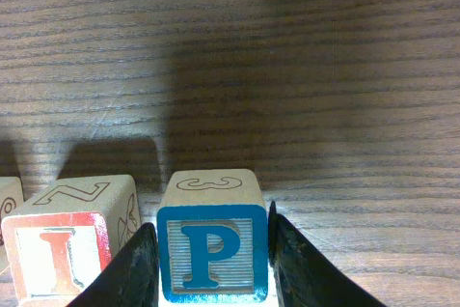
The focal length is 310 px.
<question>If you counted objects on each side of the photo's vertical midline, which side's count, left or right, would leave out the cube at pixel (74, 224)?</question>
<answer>right</answer>
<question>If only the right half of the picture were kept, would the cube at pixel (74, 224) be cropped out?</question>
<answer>yes</answer>
